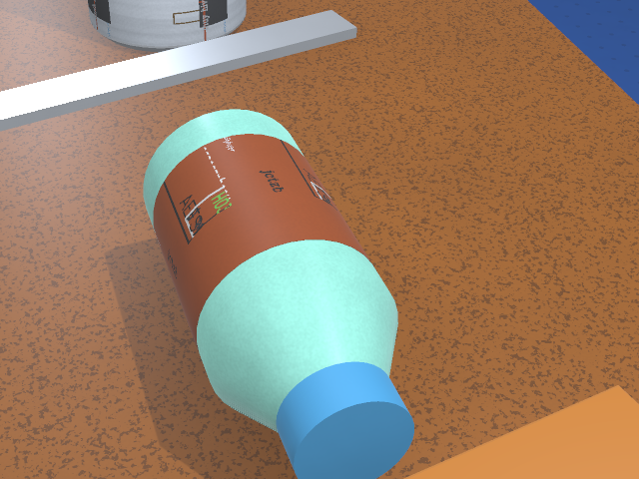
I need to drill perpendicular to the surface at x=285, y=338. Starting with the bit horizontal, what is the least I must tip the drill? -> 49 degrees.
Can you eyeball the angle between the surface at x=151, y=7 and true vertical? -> 0 degrees.
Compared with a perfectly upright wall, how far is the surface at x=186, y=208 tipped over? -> 42 degrees.
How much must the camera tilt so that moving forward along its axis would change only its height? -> 52 degrees.
